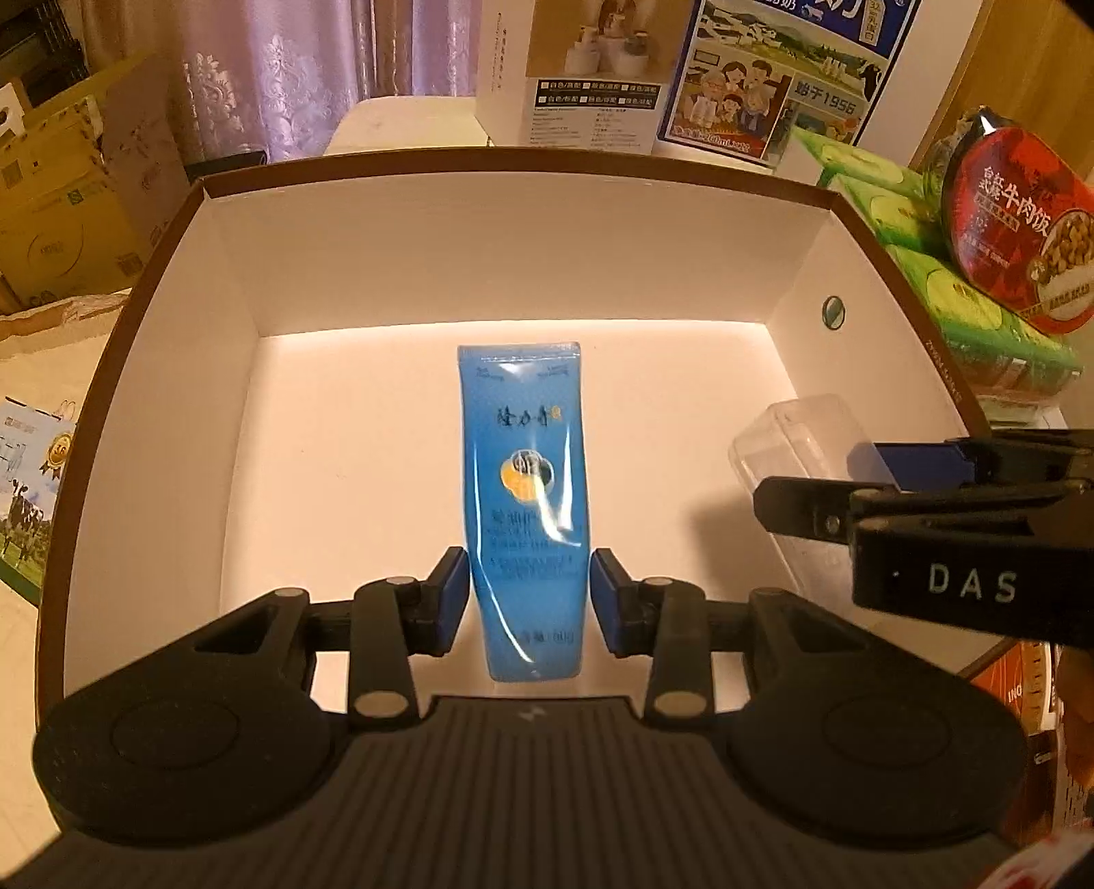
Would the blue plastic tube be narrow enough for fingers opened to 90 millimetres?
Answer:
yep
The blue plastic tube is staying where it is; to get the white brown-rimmed box at pixel 267,433 there, must it go farther from the camera or closer to it?
Answer:
closer
From the camera's view, compared with the white brown-rimmed box at pixel 267,433, is the blue plastic tube right or left?
Answer:
right
